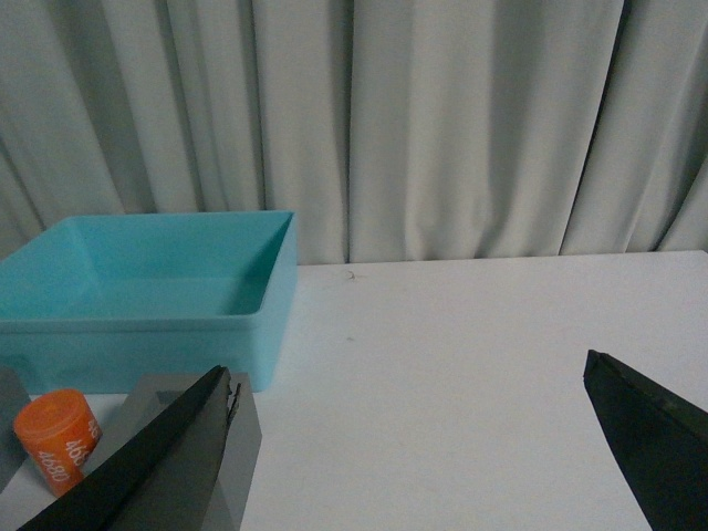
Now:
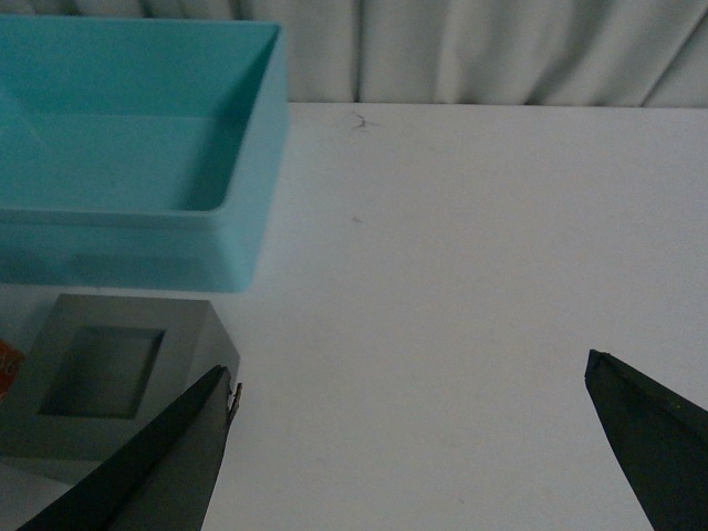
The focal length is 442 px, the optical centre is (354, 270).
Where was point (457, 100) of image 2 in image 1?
[422, 258]
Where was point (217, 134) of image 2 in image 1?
[243, 288]
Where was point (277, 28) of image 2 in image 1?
[291, 214]
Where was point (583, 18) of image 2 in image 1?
[498, 199]
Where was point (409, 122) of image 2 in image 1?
[388, 274]
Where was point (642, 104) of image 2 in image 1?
[559, 253]
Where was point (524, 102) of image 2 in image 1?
[472, 256]
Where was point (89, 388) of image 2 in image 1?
hidden
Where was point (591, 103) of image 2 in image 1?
[521, 254]
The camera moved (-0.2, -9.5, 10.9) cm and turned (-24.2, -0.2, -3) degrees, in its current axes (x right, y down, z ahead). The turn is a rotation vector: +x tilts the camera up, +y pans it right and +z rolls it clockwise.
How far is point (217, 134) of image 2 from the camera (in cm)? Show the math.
Match in image 1: (243, 288)
Lens distortion: small
With the camera's turn undone = (243, 288) rotated by (24.2, 0.2, 3) degrees = (240, 86)
Parallax in y = 86 - 134 = -48 px
Pixels from centre = 86 - 270 = -184 px
Depth = (focal length * move down - pixels from centre * move ahead) / parallax = (442 * (-9.5) - (-184) * 10.9) / (-48) = (-4199 - (-2005.6)) / (-48) = -2193.4 / (-48) = 45.7 cm
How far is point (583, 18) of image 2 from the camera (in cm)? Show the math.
Match in image 1: (498, 199)
Lens distortion: small
With the camera's turn undone = (498, 199) rotated by (24.2, 0.2, 3) degrees = (535, -11)
Parallax in x = 535 - 583 = -48 px
Pixels from centre = 535 - 354 = 181 px
Depth = (focal length * move right - pixels from centre * move ahead) / parallax = (442 * (-0.2) - 181 * 10.9) / (-48) = (-88.4 - 1972.9) / (-48) = -2061.3 / (-48) = 42.9 cm
